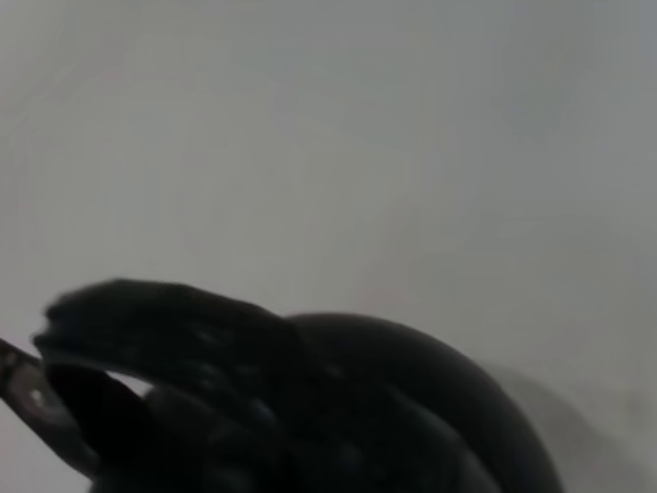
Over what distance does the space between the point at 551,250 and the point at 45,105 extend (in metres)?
0.266

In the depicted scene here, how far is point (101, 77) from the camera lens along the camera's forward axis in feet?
1.551

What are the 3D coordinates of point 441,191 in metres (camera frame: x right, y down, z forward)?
(0.043, -0.021, 0.367)

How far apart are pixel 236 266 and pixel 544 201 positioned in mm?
120

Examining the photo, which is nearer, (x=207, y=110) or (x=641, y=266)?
(x=641, y=266)

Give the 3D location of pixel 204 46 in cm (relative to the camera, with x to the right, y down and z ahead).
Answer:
(-6.0, -9.6, 46.0)

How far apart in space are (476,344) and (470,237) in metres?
0.044

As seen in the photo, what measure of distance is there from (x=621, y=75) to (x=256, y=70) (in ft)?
0.527

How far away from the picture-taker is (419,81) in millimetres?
403

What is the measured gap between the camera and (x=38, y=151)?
17.93 inches

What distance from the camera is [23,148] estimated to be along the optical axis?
46.0cm

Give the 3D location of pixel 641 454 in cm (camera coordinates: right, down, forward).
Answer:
(9.2, 6.1, 28.9)

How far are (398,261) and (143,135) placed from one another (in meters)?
0.149

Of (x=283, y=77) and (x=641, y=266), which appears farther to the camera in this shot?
(x=283, y=77)

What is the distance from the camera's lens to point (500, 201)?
1.168 feet

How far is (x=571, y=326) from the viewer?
319mm

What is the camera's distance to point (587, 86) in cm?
37.3

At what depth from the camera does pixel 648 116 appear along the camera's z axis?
35.7 cm

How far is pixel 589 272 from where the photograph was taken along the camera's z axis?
328mm
